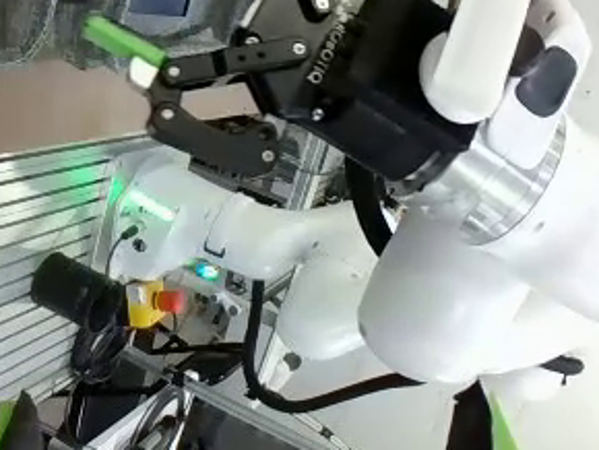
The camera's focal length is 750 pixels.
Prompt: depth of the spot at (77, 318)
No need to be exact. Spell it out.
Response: ninety-six centimetres

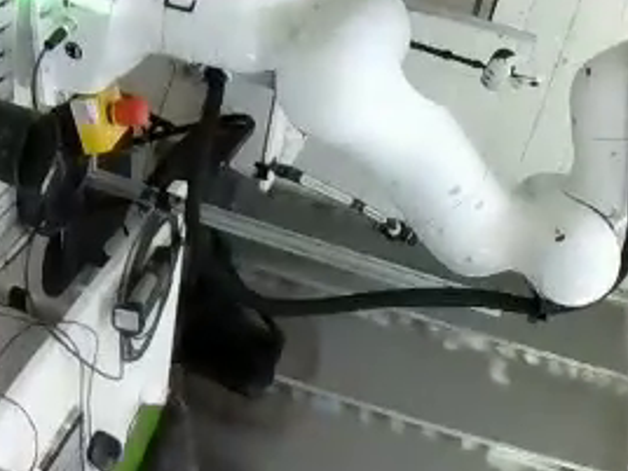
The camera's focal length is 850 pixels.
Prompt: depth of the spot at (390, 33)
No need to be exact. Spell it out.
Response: eighty-one centimetres

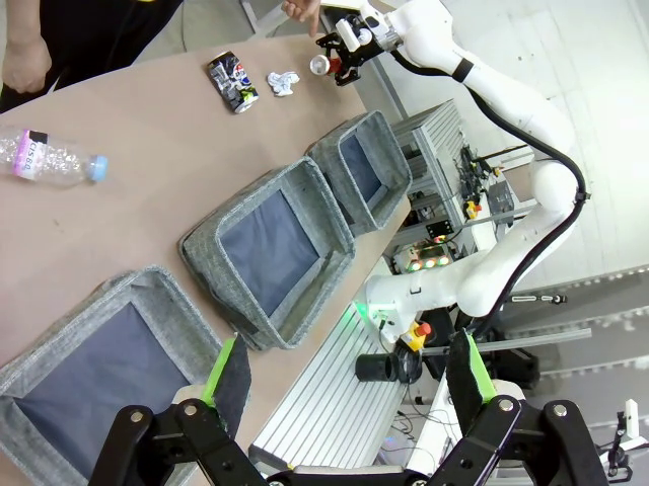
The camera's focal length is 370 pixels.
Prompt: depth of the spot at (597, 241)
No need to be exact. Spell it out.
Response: three hundred seven centimetres

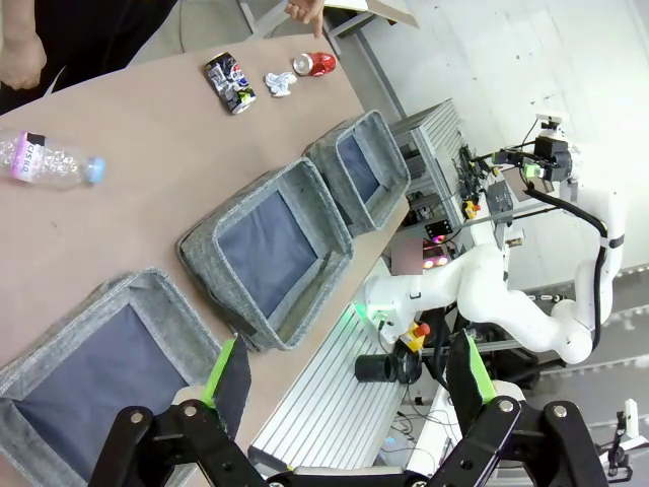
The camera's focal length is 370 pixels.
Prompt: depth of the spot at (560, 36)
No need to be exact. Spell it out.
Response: two hundred forty-one centimetres

